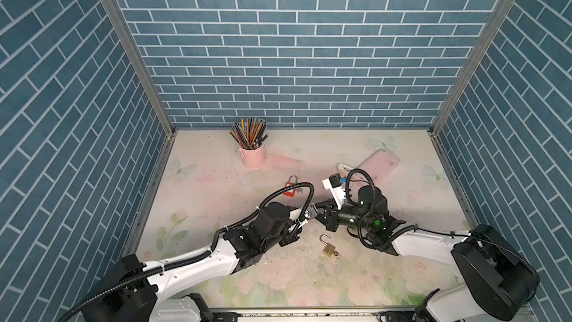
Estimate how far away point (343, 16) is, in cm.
89.0
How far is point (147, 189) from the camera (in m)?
1.093
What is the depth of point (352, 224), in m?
0.744
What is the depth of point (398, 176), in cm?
108.8
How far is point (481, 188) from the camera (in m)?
0.988
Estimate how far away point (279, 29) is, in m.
0.927
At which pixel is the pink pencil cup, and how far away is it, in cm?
(255, 159), 106.7 cm
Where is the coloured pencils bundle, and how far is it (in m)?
(250, 133), 1.054 m
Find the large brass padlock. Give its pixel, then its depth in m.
(328, 249), 0.882 m
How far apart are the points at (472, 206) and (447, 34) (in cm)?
62.7
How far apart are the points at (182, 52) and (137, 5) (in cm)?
18.4
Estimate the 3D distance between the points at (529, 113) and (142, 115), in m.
1.264
